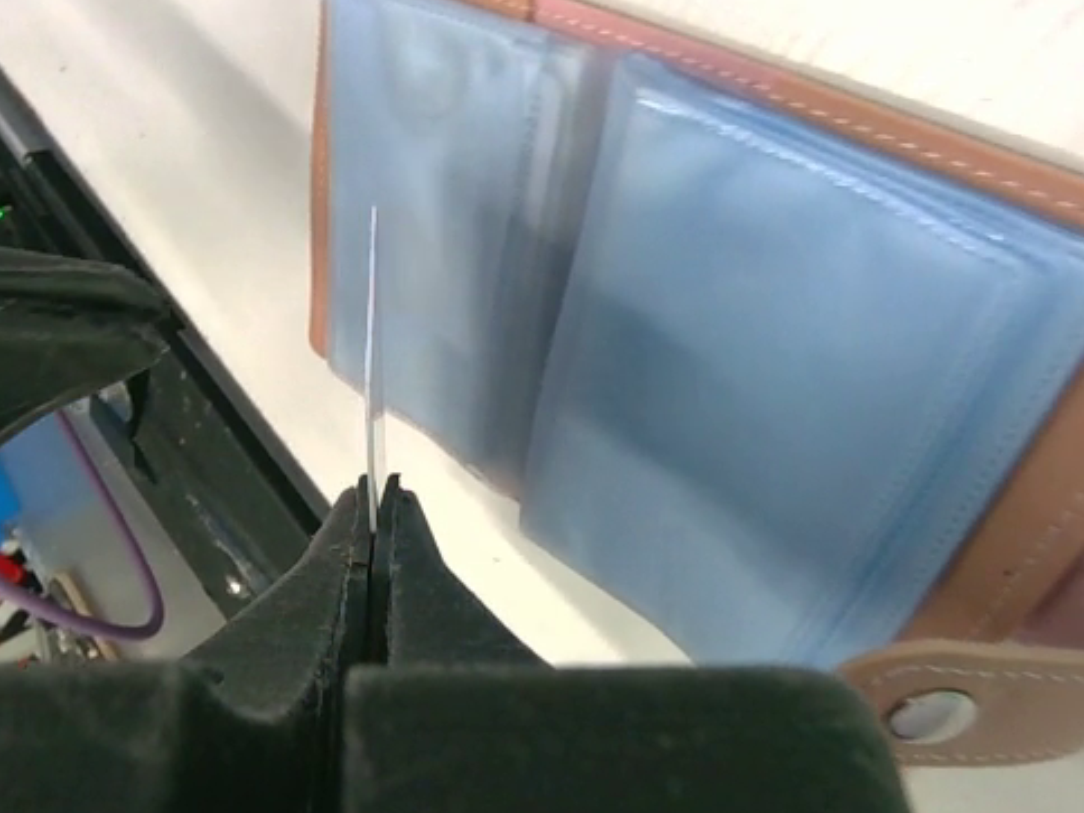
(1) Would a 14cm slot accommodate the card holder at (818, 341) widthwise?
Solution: Yes
